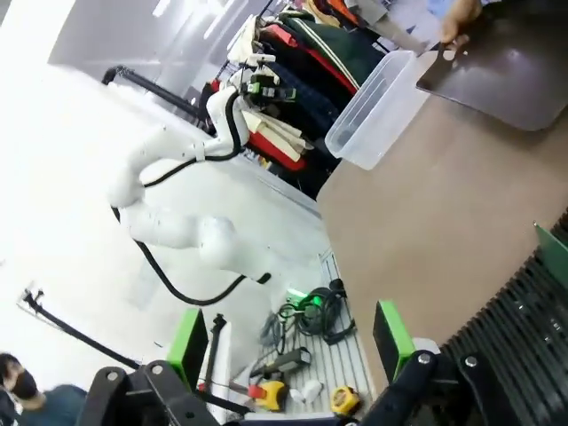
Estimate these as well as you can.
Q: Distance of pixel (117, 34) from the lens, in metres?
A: 2.19
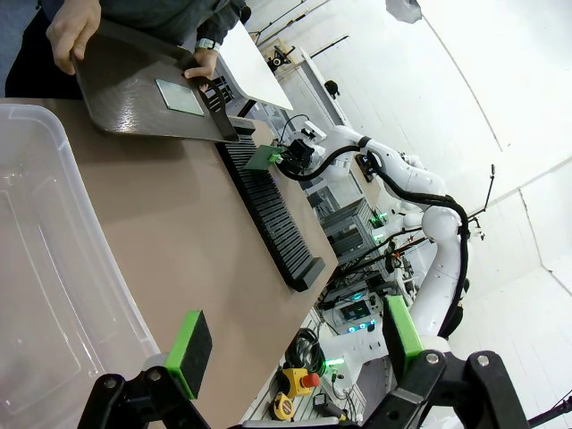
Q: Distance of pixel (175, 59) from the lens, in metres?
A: 0.69
